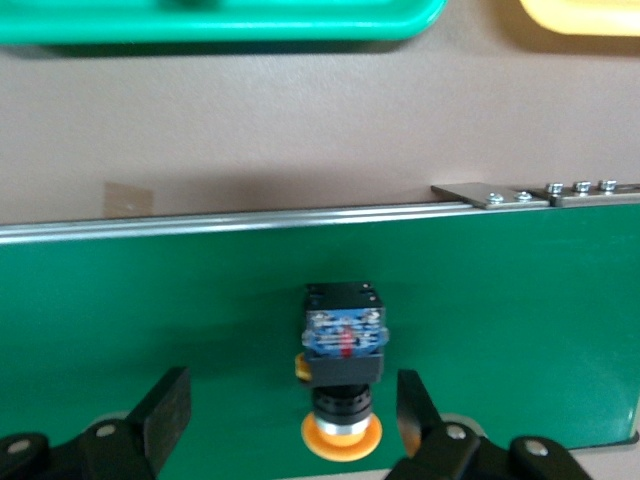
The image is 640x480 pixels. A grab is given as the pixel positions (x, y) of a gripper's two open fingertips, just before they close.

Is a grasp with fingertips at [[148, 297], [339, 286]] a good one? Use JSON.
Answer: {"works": false, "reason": "finger_hits_object"}

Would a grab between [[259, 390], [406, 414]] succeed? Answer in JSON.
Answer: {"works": true}

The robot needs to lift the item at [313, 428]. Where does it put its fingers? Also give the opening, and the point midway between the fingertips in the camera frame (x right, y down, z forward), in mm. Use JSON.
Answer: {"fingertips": [[273, 357], [390, 350]], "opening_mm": 56, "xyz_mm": [5, 54, 184]}

